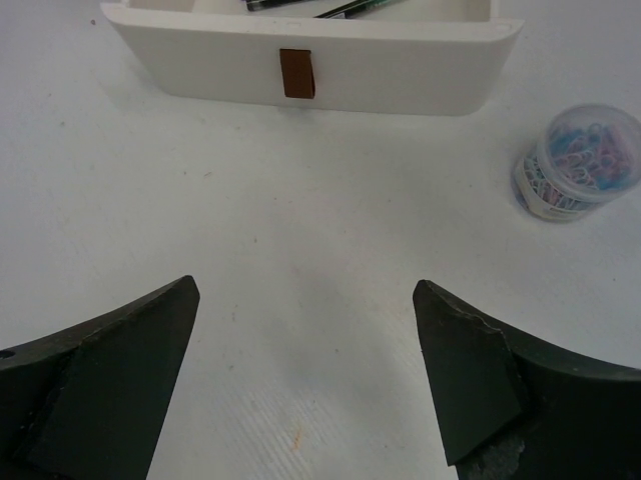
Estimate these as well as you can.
depth to the spot at <178, 405> - 26.0 cm
the smooth boxy white plastic drawer at pixel <401, 65> range from camera - 25.0 cm
estimated depth of the spot at <422, 115> - 29.8 cm
